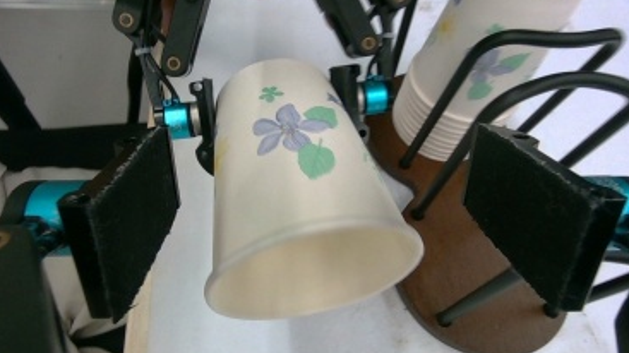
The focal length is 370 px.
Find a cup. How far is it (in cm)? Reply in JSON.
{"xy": [287, 161], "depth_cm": 10.3}
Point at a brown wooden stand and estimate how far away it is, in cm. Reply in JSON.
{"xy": [506, 329], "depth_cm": 20.3}
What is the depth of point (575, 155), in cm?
18.4
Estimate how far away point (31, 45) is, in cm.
125.6
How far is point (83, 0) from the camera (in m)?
1.381
